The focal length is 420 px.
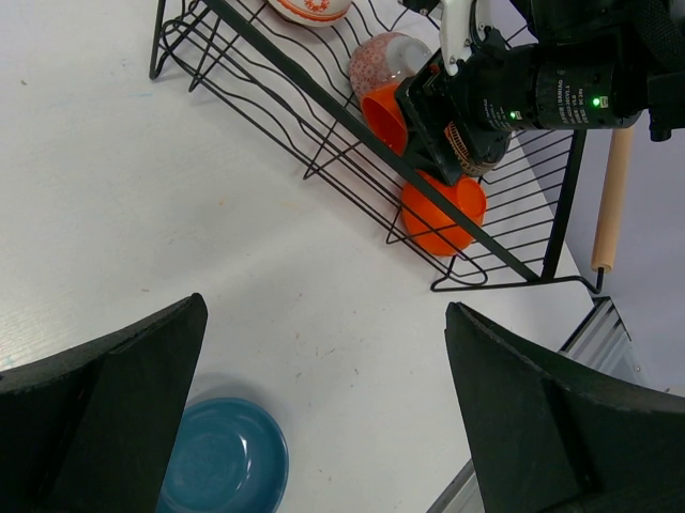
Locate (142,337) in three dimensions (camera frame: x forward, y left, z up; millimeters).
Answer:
(104, 49, -20)

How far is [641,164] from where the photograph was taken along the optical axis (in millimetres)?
607

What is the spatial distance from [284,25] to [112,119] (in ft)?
0.746

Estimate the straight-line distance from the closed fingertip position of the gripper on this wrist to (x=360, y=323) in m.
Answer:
0.319

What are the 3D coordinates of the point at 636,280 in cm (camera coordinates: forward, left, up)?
(69.1, -49.3, -3.6)

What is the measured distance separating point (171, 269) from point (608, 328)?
71.4 centimetres

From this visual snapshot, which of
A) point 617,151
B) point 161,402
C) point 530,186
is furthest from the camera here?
point 530,186

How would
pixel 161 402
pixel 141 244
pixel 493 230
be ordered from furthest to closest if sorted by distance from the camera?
pixel 493 230
pixel 141 244
pixel 161 402

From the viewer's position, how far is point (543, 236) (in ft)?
2.196

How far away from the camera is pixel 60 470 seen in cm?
7.4

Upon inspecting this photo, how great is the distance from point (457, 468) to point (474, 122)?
0.397 metres

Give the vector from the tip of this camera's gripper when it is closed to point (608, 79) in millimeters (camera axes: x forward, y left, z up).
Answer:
(94, -163, 123)

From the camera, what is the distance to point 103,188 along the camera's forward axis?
1.162ft

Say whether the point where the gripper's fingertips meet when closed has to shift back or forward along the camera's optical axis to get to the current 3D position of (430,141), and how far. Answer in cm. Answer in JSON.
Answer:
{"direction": "forward", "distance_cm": 18.8}

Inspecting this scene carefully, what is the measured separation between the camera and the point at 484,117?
0.315 metres

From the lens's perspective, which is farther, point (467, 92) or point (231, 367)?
point (231, 367)

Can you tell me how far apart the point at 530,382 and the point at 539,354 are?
0.60 inches

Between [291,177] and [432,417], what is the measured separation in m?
0.320

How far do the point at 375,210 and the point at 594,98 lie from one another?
27.6 centimetres

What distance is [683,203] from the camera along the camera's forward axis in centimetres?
59.2

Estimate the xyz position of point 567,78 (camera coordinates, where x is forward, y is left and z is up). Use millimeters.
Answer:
(259, -142, 113)

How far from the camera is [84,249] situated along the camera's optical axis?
13.34 inches

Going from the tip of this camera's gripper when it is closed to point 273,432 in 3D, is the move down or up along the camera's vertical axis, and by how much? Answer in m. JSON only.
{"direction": "down", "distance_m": 0.130}

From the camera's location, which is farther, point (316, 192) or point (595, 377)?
point (316, 192)

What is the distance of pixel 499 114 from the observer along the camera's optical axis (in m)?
0.306

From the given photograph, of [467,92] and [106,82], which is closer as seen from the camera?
[467,92]

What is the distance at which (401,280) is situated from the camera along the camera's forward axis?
50.3cm
